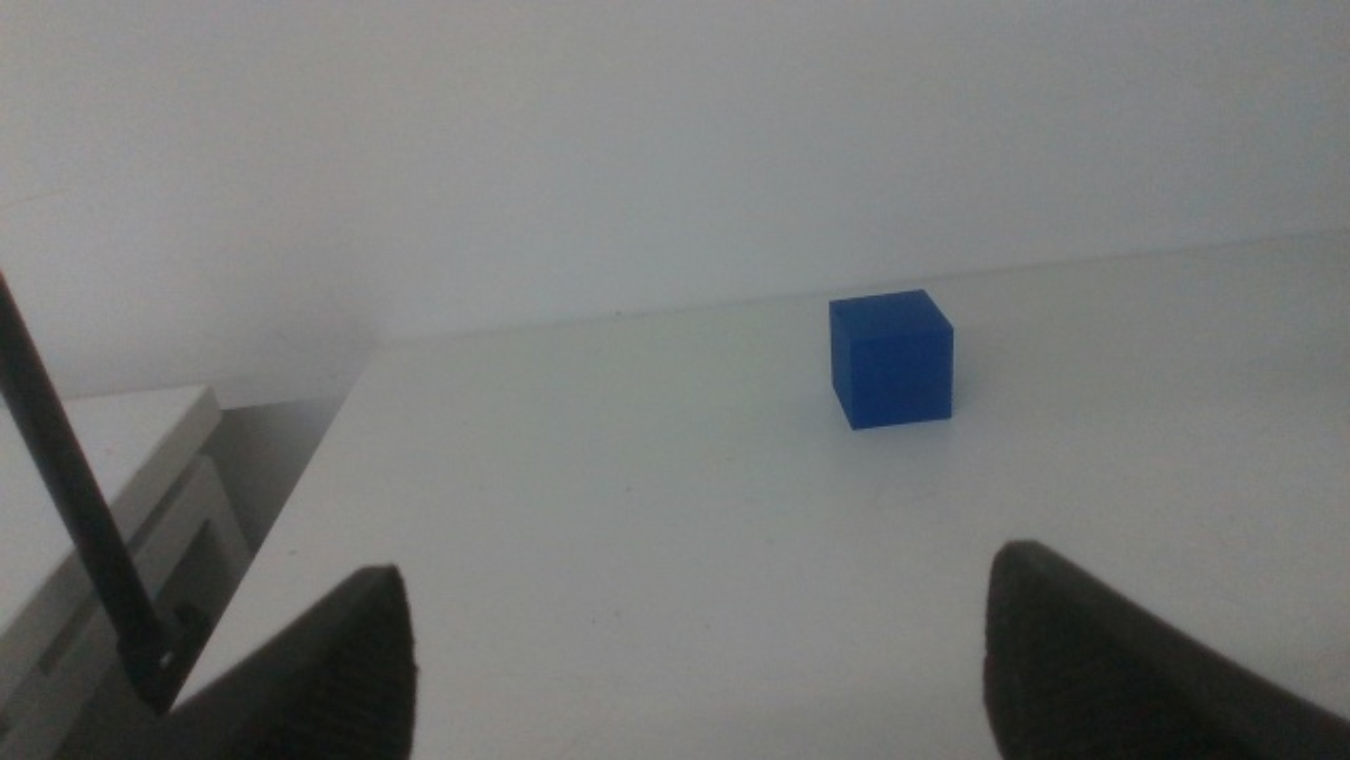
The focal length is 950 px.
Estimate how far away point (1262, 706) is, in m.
0.08
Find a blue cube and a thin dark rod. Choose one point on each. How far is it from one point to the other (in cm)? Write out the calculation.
Blue cube: pixel (893, 340), depth ≈ 46.0 cm
Thin dark rod: pixel (30, 393), depth ≈ 42.1 cm
Offset in the image plane ≈ 38.9 cm
Depth offset = 46.0 - 42.1 = 3.9 cm
Total distance = √(offset in the image plane² + depth offset²) = √(38.9² + 3.9²) = 39.1 cm
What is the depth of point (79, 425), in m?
0.61
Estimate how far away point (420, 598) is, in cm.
41.4
